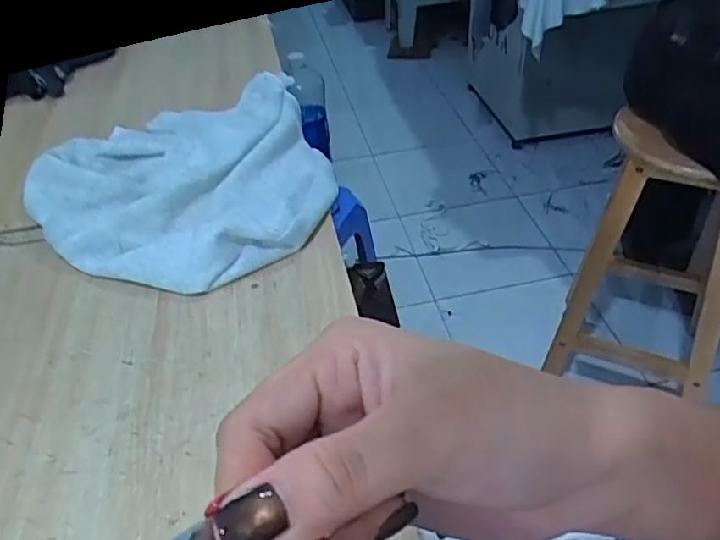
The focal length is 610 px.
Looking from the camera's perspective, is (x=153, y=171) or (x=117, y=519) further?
(x=153, y=171)

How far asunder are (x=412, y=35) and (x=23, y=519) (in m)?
1.888

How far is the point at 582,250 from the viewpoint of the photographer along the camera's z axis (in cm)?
169.5

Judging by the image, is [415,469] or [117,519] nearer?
[415,469]

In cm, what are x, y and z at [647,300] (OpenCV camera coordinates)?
(72.9, 7.6, 153.7)

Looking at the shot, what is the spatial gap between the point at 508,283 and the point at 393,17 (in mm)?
1112

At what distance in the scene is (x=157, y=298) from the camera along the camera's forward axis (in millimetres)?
572

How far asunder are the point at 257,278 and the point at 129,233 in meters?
0.139

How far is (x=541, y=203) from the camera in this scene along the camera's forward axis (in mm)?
1815

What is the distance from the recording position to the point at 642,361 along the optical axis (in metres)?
1.236

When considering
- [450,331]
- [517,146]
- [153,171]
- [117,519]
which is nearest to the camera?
[117,519]

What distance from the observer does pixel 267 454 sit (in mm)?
160

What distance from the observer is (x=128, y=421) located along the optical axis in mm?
478

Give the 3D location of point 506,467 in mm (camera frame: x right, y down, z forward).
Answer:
(39, 53, 162)

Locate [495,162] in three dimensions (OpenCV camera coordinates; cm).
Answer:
(43.0, -33.9, 191.7)

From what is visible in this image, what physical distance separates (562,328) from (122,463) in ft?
3.319

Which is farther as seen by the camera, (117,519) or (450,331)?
(450,331)

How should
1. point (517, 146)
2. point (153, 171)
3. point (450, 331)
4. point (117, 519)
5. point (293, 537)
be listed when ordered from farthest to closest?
point (517, 146) → point (450, 331) → point (153, 171) → point (117, 519) → point (293, 537)

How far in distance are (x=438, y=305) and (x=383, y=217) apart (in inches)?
13.20

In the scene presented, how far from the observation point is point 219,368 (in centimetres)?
51.1

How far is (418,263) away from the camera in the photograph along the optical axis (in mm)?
1694

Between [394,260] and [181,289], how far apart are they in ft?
3.798

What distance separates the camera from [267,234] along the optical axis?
1.921 ft
